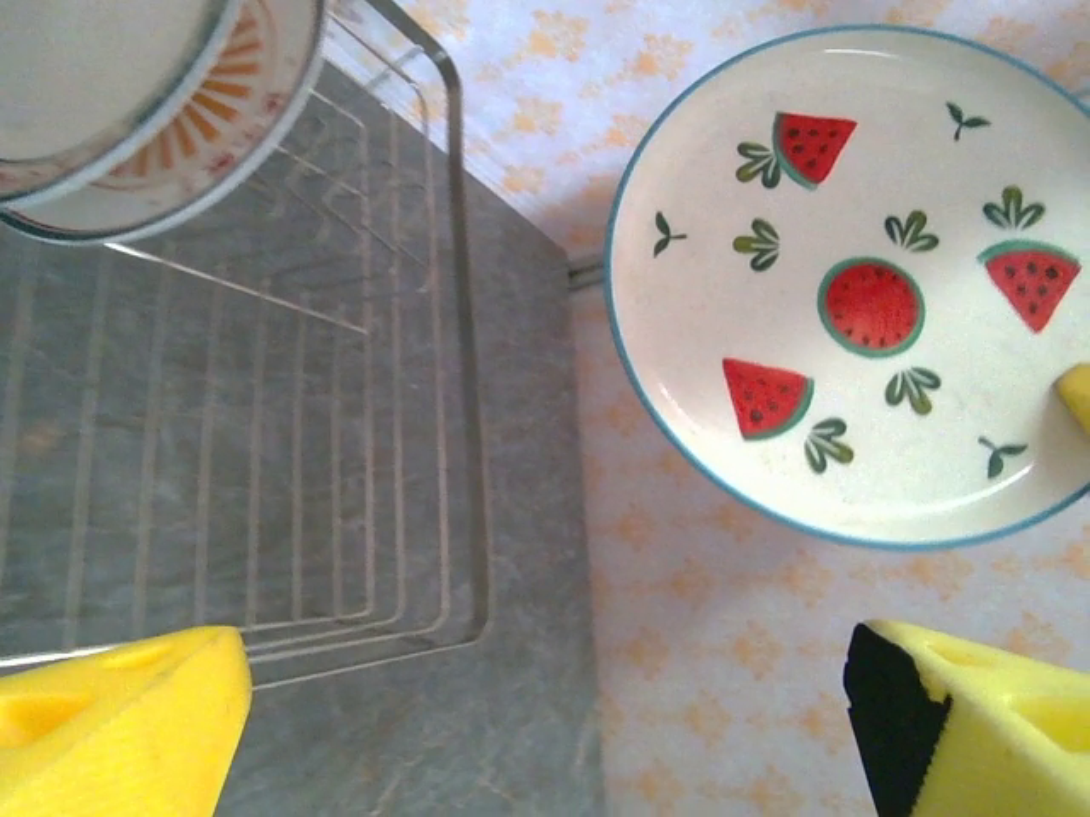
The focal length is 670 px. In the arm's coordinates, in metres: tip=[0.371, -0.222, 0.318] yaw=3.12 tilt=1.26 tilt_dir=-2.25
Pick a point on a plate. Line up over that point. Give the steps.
Plate: at (849, 239)
Spot straight below the gripper: left of the picture
Error right in the picture ≈ 0.163 m
Error up in the picture ≈ 0.161 m
Picture right, in the arm's axes = (cos(yaw), sin(yaw)) = (cos(3.12), sin(3.12)) = (-1.000, 0.022)
Picture up, in the arm's axes = (-sin(yaw), cos(yaw)) = (-0.022, -1.000)
Move = error right * picture right + error up * picture up = 0.163 * (-1.000, 0.022) + 0.161 * (-0.022, -1.000) = (-0.167, -0.157) m
Goal = tip + move = (0.371, -0.222) + (-0.167, -0.157) = (0.204, -0.379) m
Distance to move = sqrt((-0.167)^2 + (-0.157)^2) = 0.229 m
Lined up before the move (within 0.02 m)? 0.229 >= 0.02, so no
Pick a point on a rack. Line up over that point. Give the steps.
Rack: at (240, 421)
Spot straight below the gripper: left of the picture
Error right in the picture ≈ 0.151 m
Error up in the picture ≈ 0.147 m
Picture right, in the arm's axes = (cos(yaw), sin(yaw)) = (cos(3.12), sin(3.12)) = (-1.000, 0.022)
Picture up, in the arm's axes = (-sin(yaw), cos(yaw)) = (-0.022, -1.000)
Move = error right * picture right + error up * picture up = 0.151 * (-1.000, 0.022) + 0.147 * (-0.022, -1.000) = (-0.154, -0.144) m
Goal = tip + move = (0.371, -0.222) + (-0.154, -0.144) = (0.217, -0.366) m
Distance to move = sqrt((-0.154)^2 + (-0.144)^2) = 0.211 m
Lined up before the move (within 0.02 m)? 0.211 >= 0.02, so no
